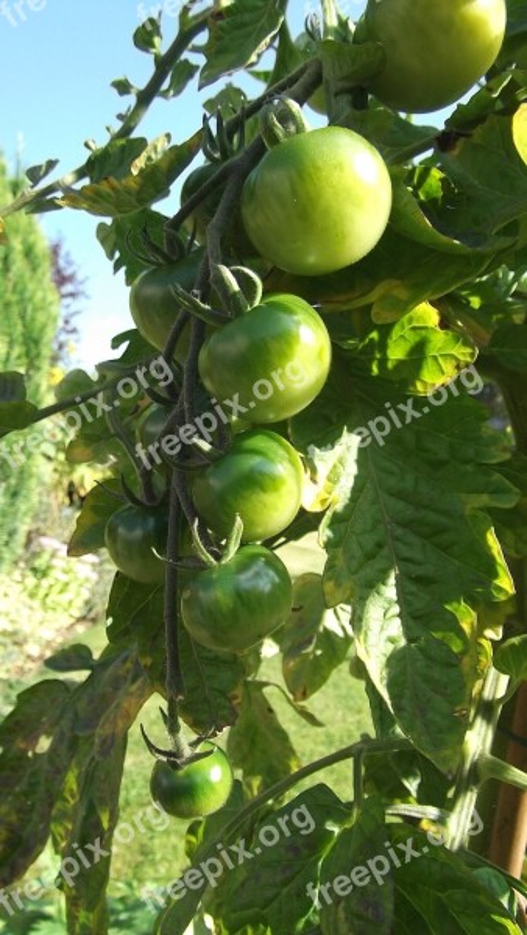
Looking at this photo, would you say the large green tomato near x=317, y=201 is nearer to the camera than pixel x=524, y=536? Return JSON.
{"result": true}
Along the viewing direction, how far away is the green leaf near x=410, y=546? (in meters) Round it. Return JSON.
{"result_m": 0.41}
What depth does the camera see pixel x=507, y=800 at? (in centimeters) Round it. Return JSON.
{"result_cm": 51}
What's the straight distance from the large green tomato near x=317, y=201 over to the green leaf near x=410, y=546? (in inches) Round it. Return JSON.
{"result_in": 4}
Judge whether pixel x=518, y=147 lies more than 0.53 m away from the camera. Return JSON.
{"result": false}
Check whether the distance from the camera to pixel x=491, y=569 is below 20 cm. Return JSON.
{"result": false}
